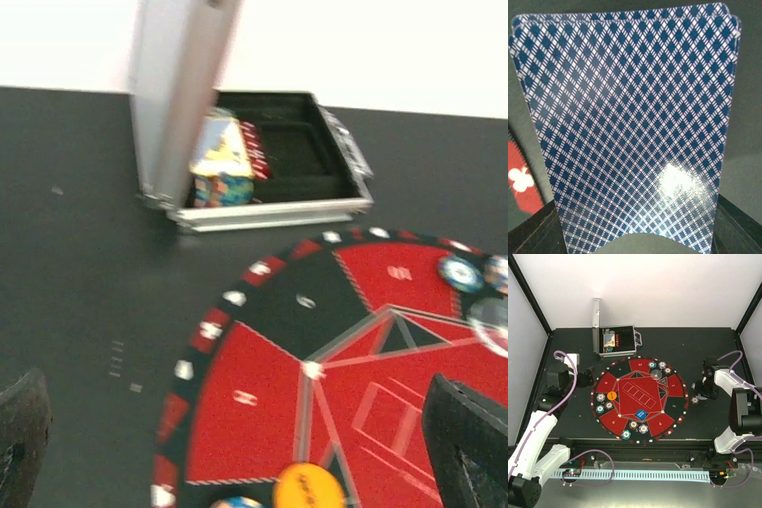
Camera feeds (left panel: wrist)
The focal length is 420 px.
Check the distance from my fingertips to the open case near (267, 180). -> 37.6 cm
